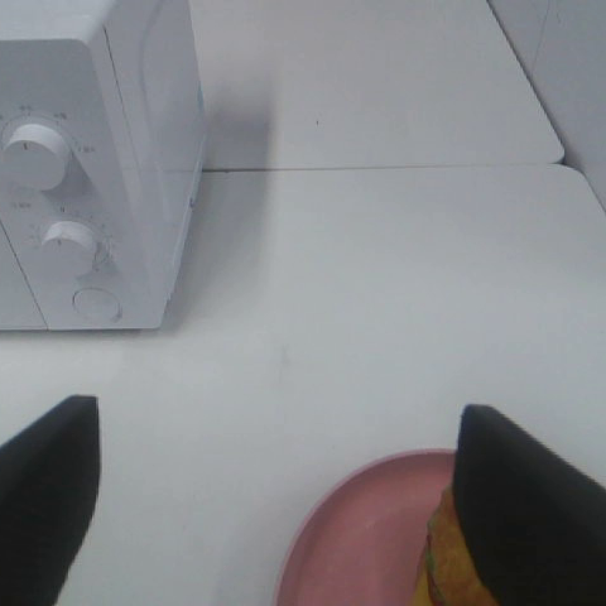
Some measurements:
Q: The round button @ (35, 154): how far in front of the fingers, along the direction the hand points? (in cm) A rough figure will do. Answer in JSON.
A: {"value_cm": 28}
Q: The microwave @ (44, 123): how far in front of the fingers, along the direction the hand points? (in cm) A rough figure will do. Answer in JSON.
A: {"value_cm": 29}
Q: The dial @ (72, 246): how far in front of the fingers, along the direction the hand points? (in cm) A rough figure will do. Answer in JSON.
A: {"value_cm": 31}
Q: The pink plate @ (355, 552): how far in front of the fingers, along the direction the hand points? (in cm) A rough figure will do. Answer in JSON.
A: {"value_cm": 19}
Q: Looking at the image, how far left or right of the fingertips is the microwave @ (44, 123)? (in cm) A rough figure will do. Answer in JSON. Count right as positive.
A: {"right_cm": -14}
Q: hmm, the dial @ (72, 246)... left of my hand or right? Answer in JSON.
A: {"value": "left"}
